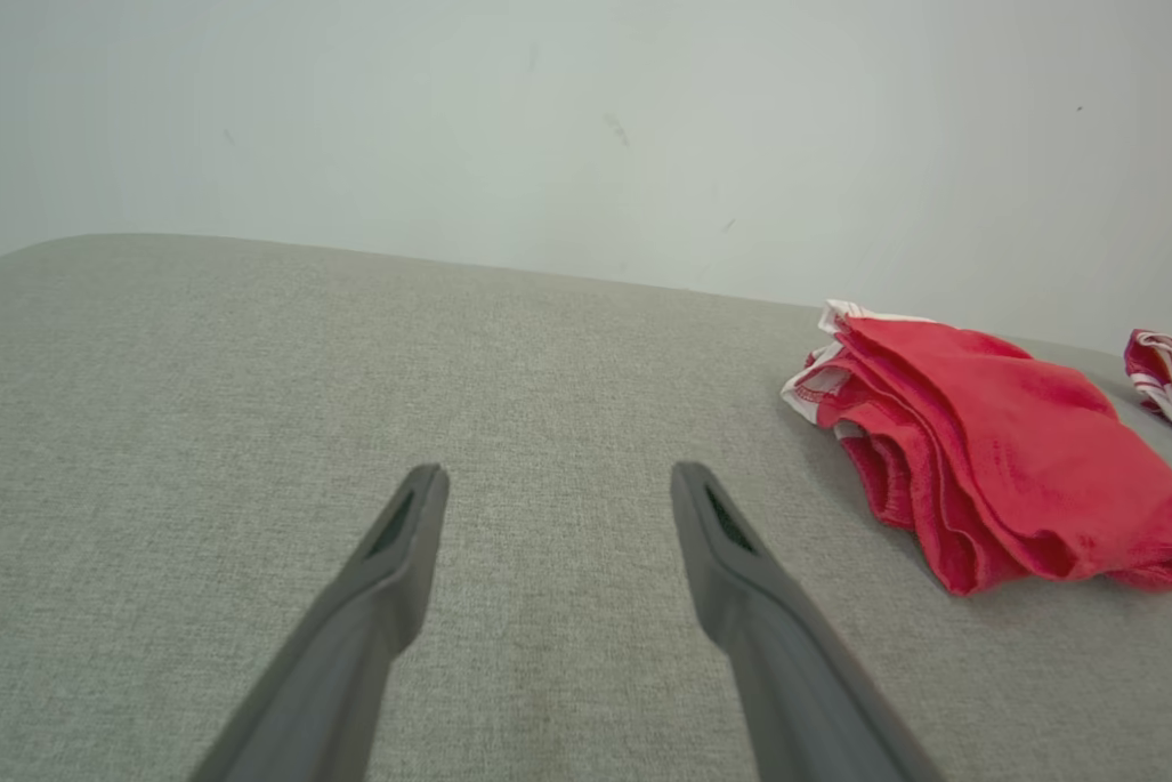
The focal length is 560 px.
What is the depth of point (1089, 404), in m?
0.247
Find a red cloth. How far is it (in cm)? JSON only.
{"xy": [1004, 464], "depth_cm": 20.4}
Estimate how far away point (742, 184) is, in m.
0.652
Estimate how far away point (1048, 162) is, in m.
0.647
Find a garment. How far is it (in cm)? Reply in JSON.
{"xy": [1156, 352], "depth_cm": 37.6}
